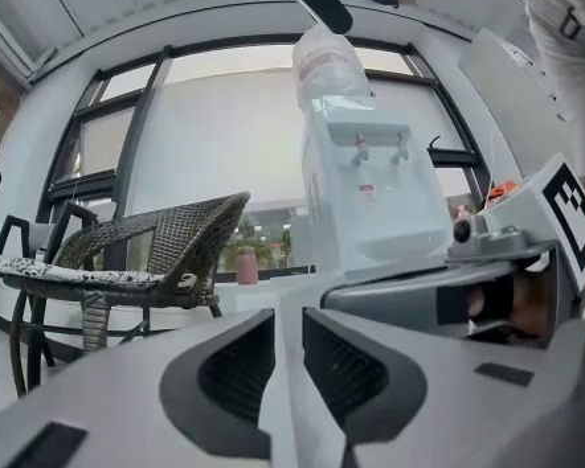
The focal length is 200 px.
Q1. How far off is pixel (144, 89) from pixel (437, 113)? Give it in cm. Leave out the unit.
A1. 249.3

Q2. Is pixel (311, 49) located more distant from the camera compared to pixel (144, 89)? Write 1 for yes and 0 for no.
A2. 0

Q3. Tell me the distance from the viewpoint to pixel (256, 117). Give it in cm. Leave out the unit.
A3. 121.7

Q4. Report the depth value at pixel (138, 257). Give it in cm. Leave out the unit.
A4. 105.8

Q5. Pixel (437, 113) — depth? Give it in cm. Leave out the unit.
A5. 132.1

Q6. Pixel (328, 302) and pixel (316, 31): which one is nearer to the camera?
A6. pixel (328, 302)

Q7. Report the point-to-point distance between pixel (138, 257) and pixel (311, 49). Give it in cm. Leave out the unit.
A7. 143.5

